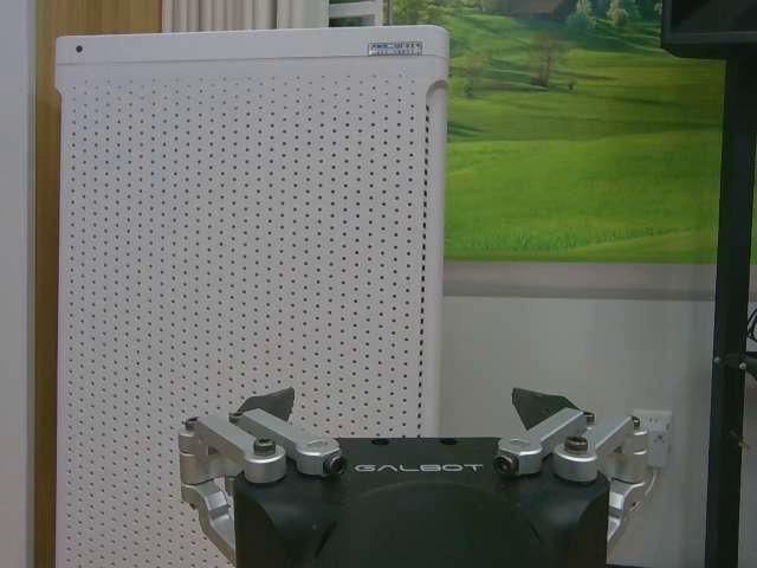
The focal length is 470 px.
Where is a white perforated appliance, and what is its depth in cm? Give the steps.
Location: (253, 174)
Endpoints: (59, 297), (439, 297)
Span in pixels = 439 − 59 = 380 px
Physical span ≈ 53.0 cm
Distance from the camera = focal length × physical span ÷ span in pixels = 470 × 53.0 ÷ 380 = 65.6 cm
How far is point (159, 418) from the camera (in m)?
0.64
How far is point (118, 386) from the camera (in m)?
0.64
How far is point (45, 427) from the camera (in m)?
0.72
